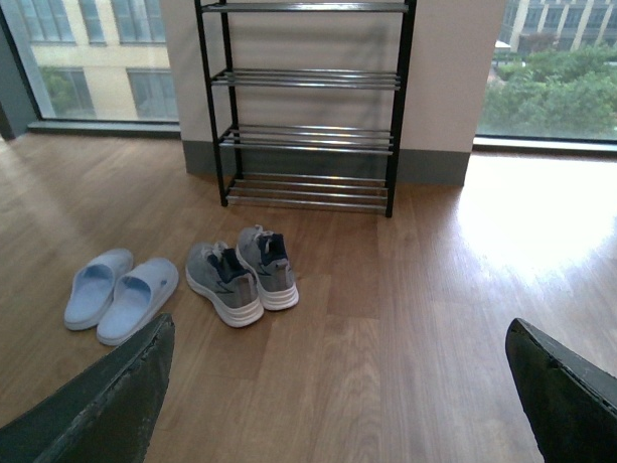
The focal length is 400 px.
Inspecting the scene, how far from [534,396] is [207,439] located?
23.94 inches

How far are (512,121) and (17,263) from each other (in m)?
1.588

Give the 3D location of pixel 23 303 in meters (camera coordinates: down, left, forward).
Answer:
(0.151, 0.596, 0.827)

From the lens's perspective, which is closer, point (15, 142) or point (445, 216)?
point (445, 216)

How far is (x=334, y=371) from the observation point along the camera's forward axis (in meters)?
0.689

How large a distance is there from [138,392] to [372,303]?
2.551ft

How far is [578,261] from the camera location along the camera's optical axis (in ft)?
3.114

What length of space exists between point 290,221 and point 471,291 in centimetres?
49.7

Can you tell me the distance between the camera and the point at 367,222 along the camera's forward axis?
110.9 cm

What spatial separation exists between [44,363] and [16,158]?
3.619ft

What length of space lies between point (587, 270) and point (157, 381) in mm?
1075

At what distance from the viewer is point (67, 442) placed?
6.1 centimetres

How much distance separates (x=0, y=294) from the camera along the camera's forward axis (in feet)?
2.785

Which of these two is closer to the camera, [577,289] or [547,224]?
[577,289]

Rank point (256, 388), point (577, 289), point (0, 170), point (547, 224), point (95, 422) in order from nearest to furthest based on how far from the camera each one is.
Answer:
point (95, 422) → point (256, 388) → point (577, 289) → point (547, 224) → point (0, 170)

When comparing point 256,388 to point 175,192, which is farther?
point 175,192

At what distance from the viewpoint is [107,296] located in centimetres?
80.9

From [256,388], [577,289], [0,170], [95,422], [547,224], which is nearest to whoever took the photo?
[95,422]

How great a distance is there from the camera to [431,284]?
2.893 feet

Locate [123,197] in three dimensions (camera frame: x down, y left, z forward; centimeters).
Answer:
(-10.2, 56.2, 121.2)

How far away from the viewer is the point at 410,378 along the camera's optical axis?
2.219 ft

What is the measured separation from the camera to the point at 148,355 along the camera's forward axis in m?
0.083

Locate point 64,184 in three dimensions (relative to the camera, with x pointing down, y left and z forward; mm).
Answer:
(-151, 785, 1284)
